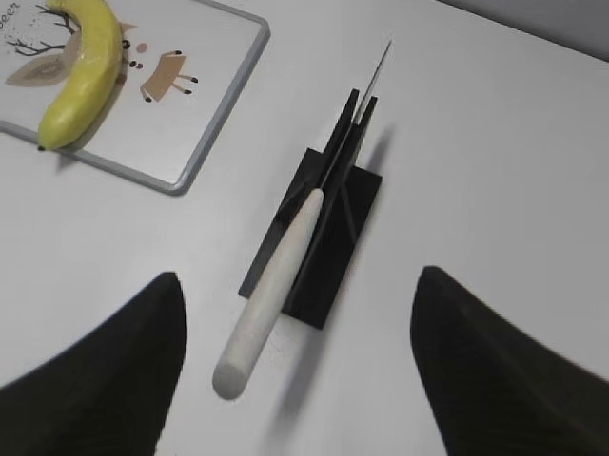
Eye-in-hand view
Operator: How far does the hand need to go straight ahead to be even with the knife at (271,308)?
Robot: ~110 millimeters.
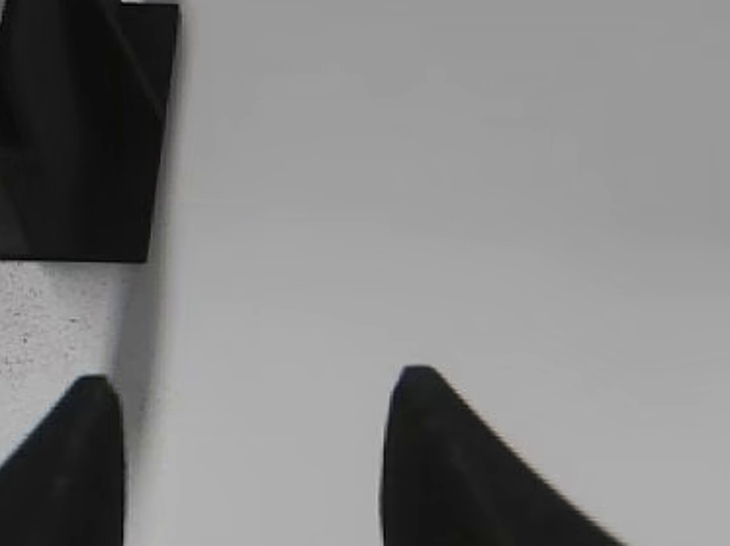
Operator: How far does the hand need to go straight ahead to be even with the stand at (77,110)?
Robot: ~285 millimeters.
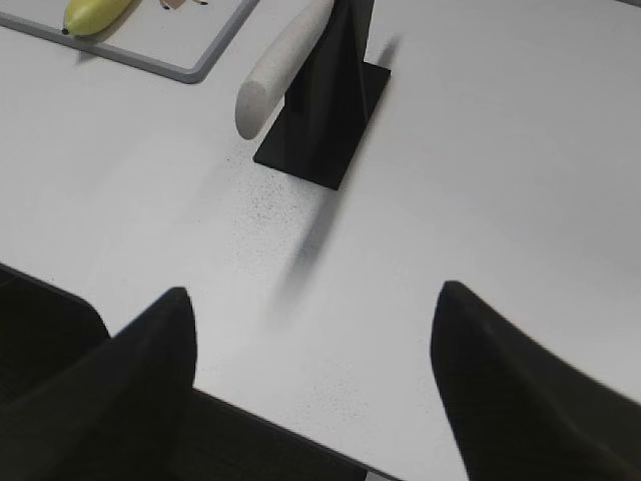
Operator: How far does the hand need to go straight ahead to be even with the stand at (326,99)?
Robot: ~286 millimeters.
